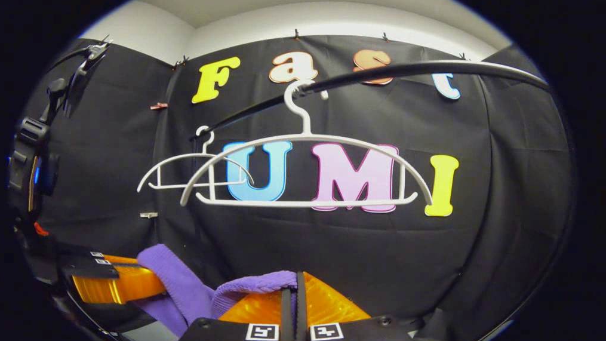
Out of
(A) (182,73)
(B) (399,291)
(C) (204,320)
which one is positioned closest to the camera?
(C) (204,320)

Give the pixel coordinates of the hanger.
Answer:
[305,172]

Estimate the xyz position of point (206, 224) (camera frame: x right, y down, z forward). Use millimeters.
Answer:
(-489, 302, 842)

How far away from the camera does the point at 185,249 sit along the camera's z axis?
2.784 feet

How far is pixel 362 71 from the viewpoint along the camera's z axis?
0.184 metres

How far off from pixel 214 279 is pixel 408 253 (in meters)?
1.050

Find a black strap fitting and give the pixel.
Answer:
(31, 140)

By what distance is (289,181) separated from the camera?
779mm

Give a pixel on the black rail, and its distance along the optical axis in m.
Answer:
(416, 71), 0.146 m

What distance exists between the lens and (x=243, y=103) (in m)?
0.823

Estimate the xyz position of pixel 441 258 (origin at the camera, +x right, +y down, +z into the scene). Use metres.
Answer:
(0.707, 0.470, 0.672)

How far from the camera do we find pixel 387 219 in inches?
28.26

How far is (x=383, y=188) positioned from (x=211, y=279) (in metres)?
1.078

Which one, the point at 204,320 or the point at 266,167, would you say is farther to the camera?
the point at 266,167

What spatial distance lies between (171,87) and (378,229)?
141.1 cm

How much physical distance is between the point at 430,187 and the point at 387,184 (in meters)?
0.216

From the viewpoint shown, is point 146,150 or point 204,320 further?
point 146,150

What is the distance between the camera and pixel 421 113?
2.326ft

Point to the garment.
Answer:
(252, 283)

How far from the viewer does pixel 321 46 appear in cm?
78.1

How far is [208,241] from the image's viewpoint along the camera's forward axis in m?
0.847
